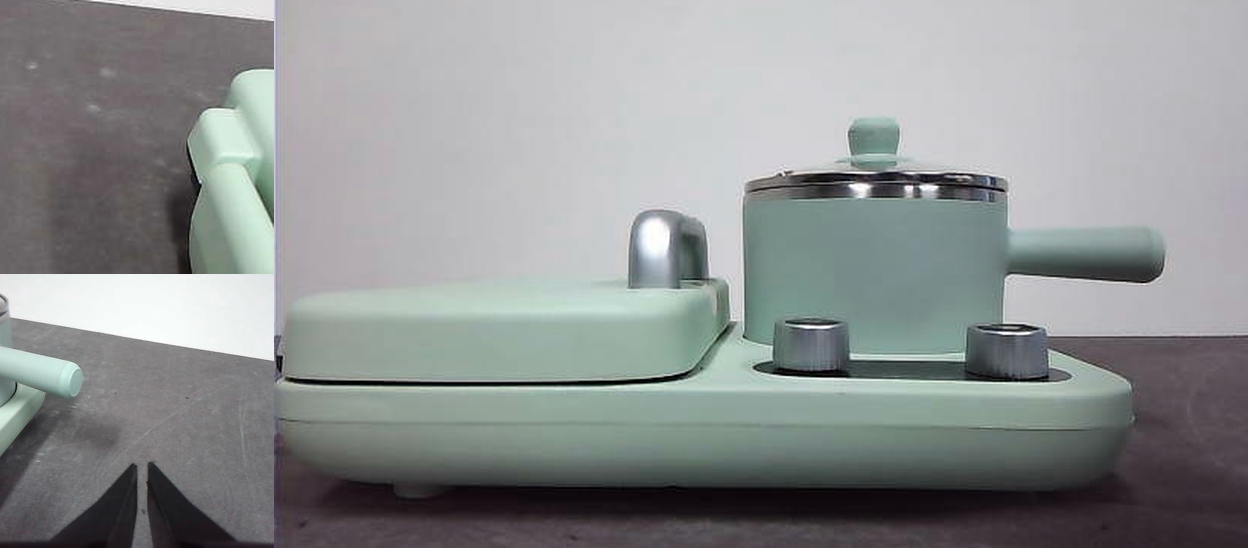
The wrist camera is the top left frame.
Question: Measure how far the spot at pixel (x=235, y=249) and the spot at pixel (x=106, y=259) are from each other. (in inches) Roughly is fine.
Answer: 4 inches.

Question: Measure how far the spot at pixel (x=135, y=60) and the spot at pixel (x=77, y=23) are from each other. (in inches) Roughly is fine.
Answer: 4 inches.

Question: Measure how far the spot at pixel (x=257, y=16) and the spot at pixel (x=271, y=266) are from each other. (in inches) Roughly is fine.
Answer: 22 inches.

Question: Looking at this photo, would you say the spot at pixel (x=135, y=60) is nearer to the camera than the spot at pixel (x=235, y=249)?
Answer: Nope.

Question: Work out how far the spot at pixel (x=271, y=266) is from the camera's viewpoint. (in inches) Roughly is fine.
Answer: 9 inches.

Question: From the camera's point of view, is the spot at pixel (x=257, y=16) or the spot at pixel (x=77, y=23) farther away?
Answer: The spot at pixel (x=257, y=16).

